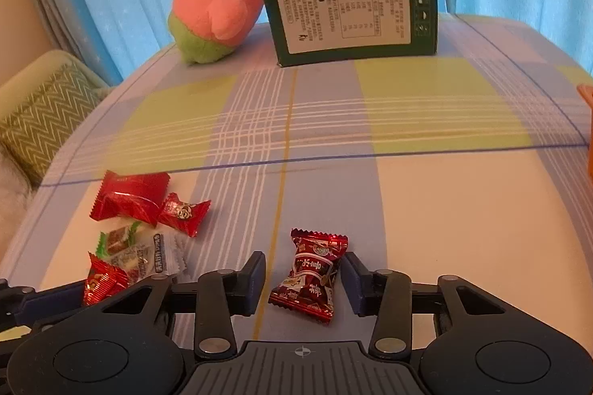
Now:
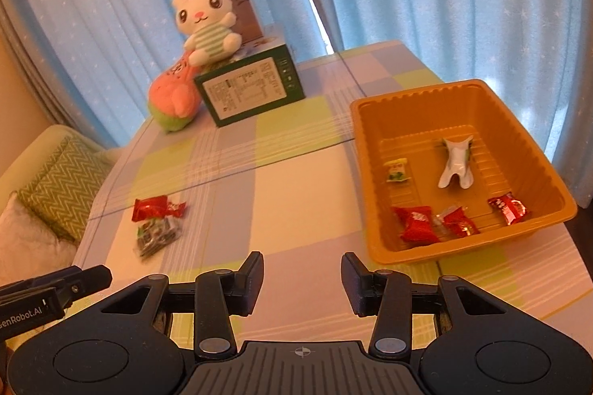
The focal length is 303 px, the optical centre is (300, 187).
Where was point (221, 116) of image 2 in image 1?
[292, 49]
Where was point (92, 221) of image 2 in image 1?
[45, 189]
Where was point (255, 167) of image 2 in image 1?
[372, 154]
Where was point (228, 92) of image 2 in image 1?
[316, 8]
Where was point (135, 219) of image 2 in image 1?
[96, 214]
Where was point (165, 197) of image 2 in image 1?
[164, 177]
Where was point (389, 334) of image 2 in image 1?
on the gripper
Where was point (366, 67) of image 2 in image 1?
[508, 42]
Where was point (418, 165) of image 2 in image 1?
out of view
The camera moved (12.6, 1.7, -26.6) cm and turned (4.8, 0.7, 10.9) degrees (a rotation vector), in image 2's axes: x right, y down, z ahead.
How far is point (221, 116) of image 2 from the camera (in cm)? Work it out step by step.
In image 1: (292, 49)
Lens distortion: too large to triangulate
Depth by eye ~ 62.1 cm
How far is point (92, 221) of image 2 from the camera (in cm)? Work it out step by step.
In image 1: (45, 189)
Lens distortion: too large to triangulate
Depth by eye ~ 55.3 cm
